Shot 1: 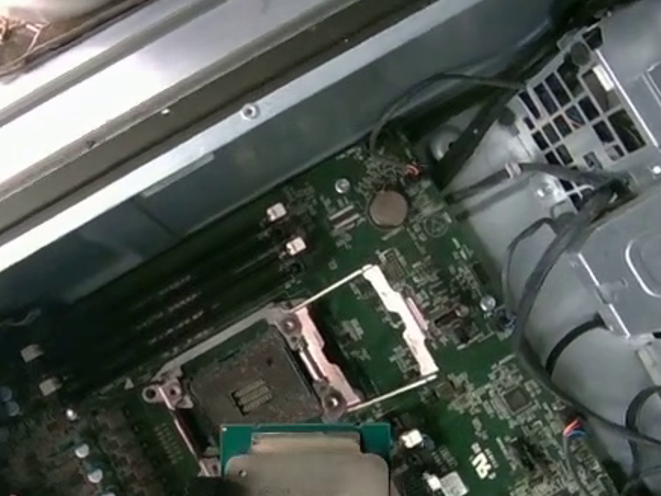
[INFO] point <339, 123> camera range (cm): 28
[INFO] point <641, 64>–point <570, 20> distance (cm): 5
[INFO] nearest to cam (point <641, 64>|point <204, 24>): point <641, 64>
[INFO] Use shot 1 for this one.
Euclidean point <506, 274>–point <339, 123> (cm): 13
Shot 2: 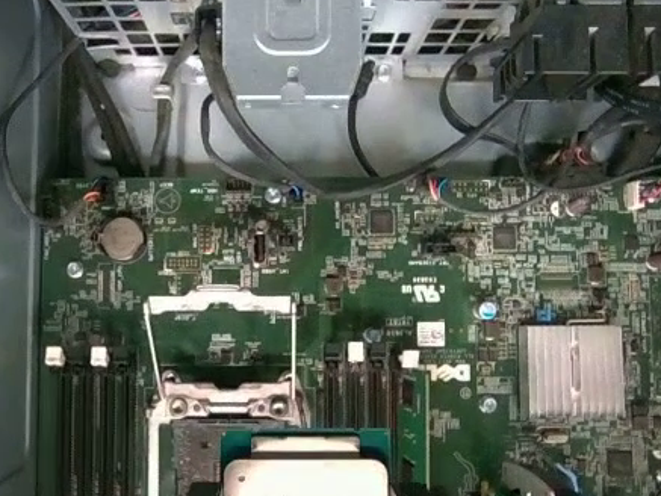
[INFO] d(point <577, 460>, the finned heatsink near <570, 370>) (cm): 4
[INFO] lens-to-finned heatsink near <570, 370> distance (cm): 28
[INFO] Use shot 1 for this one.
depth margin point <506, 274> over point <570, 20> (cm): 5
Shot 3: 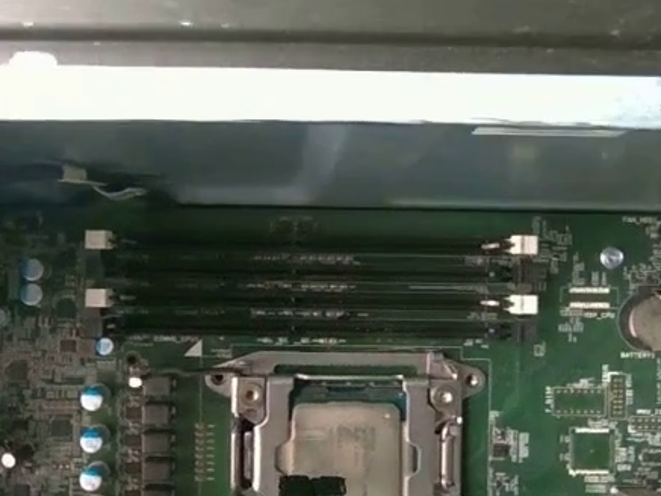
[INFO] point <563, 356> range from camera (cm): 23
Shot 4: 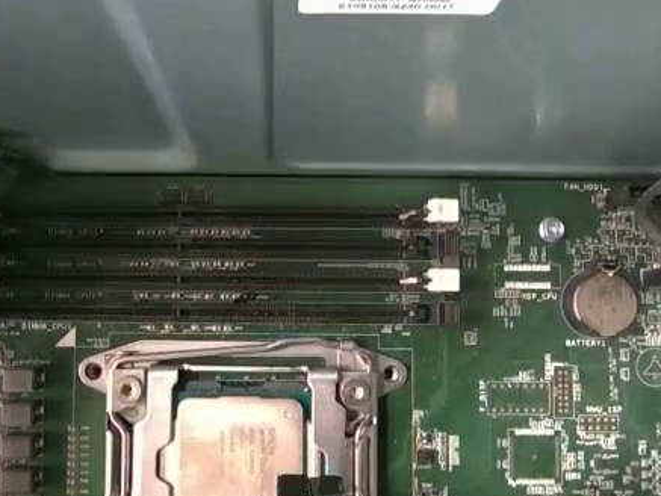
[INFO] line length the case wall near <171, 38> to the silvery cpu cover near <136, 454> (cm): 13
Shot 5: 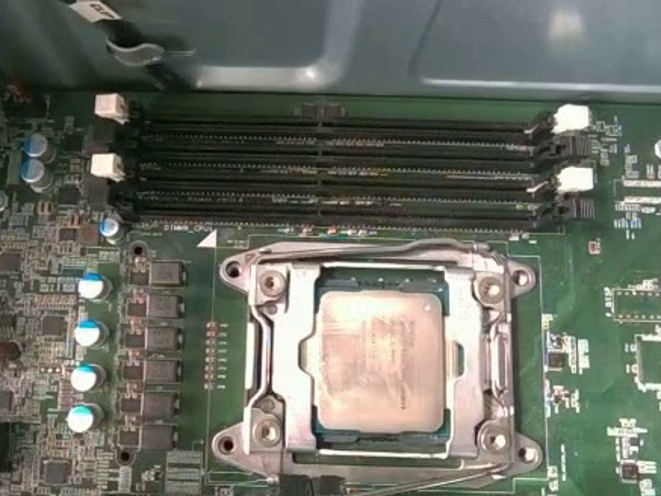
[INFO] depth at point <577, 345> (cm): 20
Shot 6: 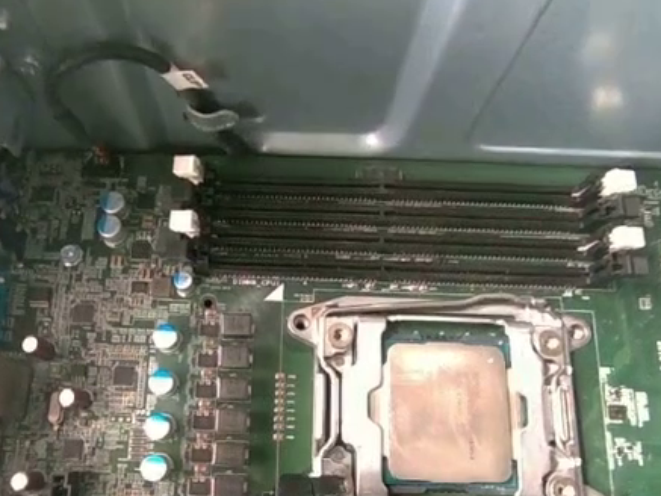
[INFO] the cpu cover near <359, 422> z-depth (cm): 19
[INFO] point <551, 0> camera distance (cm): 15
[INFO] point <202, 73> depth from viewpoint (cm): 18
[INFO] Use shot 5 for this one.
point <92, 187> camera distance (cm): 18
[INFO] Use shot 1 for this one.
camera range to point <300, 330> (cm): 32
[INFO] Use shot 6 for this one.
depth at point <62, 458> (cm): 18
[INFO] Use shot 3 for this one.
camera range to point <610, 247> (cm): 23
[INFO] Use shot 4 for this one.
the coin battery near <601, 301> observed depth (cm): 19
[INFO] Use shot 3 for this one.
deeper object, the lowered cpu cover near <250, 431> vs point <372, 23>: lowered cpu cover near <250, 431>
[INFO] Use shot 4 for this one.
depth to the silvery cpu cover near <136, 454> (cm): 18
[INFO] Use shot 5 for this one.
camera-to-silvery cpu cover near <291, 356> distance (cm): 19
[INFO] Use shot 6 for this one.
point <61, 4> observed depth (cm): 15
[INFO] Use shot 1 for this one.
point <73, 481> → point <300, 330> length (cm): 15
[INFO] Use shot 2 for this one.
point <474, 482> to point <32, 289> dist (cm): 22
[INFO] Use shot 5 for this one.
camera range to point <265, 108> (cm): 21
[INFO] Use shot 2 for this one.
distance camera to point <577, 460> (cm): 29
